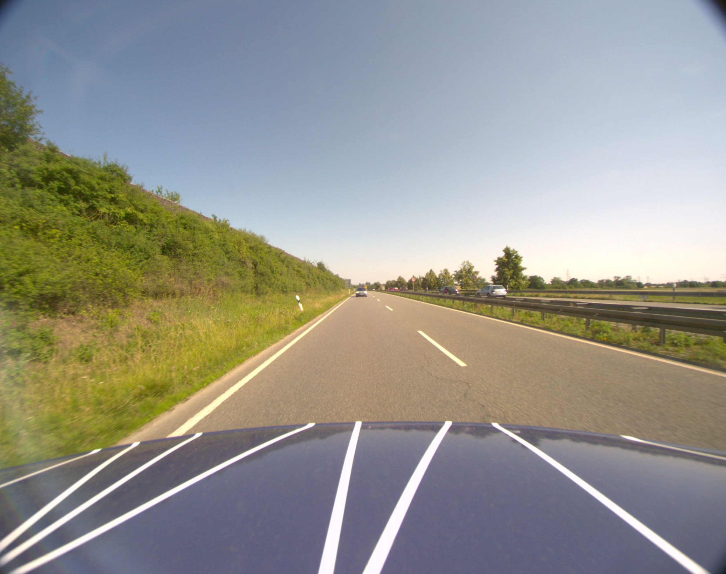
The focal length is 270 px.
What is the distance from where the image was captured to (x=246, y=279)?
53.8 feet

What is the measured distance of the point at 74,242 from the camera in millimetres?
7312

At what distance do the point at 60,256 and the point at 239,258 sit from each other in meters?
10.1

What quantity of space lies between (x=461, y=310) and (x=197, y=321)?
1394cm

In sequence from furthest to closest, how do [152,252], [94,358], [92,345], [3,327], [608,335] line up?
[152,252] > [608,335] > [92,345] > [94,358] > [3,327]

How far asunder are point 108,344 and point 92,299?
1.64m

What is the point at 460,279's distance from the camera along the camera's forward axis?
189 ft

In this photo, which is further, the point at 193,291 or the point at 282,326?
the point at 193,291

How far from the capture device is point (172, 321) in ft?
28.5

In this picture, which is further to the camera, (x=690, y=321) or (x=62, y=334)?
(x=690, y=321)

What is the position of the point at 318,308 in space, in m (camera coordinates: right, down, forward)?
(-2.81, 1.37, 16.59)

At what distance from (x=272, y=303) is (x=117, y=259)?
1036 cm

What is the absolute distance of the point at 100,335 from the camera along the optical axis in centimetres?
638

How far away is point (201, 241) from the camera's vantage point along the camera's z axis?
1217 centimetres

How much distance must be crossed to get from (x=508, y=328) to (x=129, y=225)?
48.2 feet

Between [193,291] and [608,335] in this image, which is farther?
[193,291]

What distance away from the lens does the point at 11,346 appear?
4.37 meters

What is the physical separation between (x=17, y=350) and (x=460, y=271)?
2327 inches

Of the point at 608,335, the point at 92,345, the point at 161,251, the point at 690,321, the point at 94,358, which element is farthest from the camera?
the point at 161,251

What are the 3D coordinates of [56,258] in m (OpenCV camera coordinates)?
(-7.55, -0.69, 6.45)

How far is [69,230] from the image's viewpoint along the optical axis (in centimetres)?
715

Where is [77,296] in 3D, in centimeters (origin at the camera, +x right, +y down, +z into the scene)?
(-696, 24, 638)

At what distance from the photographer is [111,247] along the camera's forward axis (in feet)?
27.2
